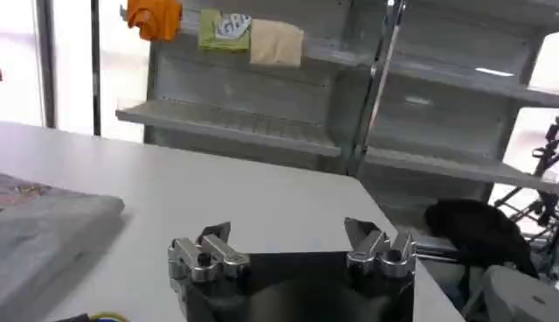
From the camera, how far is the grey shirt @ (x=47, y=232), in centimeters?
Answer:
28.8 centimeters
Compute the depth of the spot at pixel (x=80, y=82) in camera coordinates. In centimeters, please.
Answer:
165.6 centimeters
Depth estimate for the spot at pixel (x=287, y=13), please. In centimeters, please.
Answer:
138.4 centimeters
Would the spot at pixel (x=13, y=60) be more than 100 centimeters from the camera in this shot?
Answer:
Yep
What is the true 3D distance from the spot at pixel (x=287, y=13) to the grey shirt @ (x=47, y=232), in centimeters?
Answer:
138.7 centimeters
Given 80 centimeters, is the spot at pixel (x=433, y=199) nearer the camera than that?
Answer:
Nope
